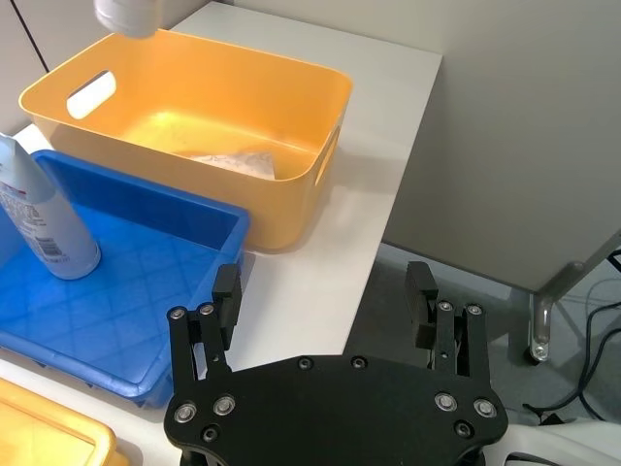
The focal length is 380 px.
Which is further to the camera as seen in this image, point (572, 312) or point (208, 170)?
point (572, 312)

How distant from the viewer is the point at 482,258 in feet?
3.78

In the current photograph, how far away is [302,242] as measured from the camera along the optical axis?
42.9 centimetres

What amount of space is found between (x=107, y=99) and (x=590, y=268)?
120.0 centimetres

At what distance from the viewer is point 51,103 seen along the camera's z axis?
1.291 feet

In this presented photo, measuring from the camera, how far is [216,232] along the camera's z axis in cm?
38.1

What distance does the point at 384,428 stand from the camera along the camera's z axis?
4.10 inches

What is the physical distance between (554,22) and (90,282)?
0.81 metres

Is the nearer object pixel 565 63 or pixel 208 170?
pixel 208 170

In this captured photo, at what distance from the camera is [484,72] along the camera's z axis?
29.72 inches

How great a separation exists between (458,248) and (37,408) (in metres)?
1.11

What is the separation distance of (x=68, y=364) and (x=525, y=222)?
1.05m

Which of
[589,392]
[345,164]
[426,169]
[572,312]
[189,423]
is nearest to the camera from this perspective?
[189,423]

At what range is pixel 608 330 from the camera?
1254 mm

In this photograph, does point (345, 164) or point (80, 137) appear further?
point (345, 164)

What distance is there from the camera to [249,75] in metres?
0.47

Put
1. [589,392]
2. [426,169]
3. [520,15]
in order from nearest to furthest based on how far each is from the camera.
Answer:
1. [520,15]
2. [426,169]
3. [589,392]

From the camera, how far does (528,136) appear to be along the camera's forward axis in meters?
0.82

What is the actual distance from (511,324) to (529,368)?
0.14 m

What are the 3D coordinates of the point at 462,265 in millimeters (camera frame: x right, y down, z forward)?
(482, 101, 1203)

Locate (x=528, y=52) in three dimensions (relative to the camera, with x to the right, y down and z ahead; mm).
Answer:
(407, -337, 704)

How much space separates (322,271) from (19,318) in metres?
0.29

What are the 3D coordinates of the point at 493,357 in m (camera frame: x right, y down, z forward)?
(0.547, 0.371, 1.130)
